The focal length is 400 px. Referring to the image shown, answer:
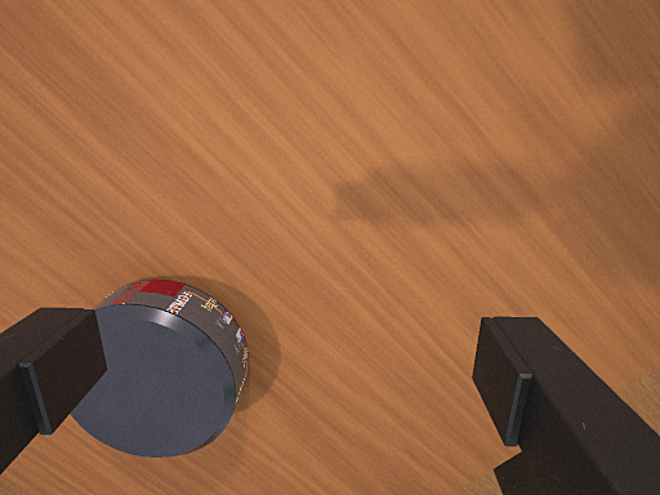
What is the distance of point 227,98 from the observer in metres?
0.173

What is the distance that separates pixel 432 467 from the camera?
23.6cm

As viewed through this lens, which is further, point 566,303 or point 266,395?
point 266,395

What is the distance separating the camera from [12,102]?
17.7 cm

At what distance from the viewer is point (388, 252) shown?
7.59 inches

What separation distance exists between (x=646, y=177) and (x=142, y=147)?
22.3 cm

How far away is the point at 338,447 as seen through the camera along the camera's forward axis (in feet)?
0.769

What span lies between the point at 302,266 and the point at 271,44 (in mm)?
98

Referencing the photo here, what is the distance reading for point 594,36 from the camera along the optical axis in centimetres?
15.9

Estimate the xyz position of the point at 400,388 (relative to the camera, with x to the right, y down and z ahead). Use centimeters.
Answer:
(3.8, 7.6, 21.9)

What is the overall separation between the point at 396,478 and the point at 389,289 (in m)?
0.124

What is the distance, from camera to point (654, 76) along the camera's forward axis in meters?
0.163

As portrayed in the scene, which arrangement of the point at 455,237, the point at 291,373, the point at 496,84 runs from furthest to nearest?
the point at 291,373 → the point at 455,237 → the point at 496,84

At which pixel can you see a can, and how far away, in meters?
(164, 370), 0.179 meters

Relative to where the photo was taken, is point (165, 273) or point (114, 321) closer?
point (114, 321)

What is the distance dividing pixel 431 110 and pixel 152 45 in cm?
11.9

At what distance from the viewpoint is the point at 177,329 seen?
0.172 m

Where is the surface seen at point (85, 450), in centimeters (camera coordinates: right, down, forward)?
(-14.7, 12.3, 24.4)
